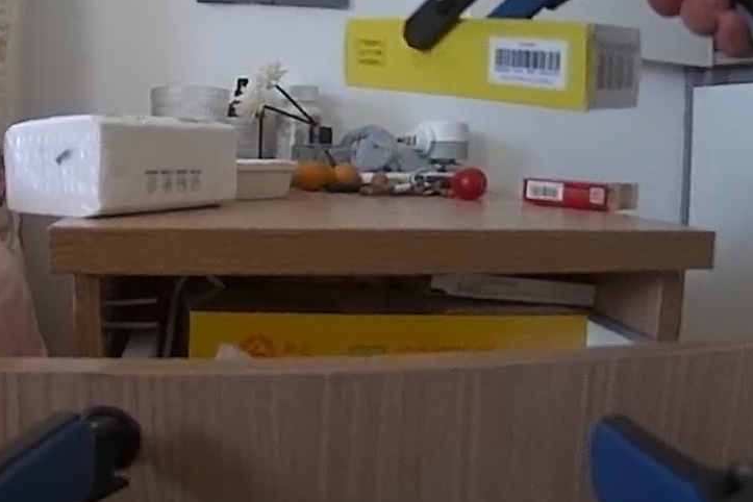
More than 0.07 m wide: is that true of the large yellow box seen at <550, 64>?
No.
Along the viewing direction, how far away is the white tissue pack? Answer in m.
0.427 m.
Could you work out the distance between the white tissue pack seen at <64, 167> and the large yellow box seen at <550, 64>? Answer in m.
0.276 m.
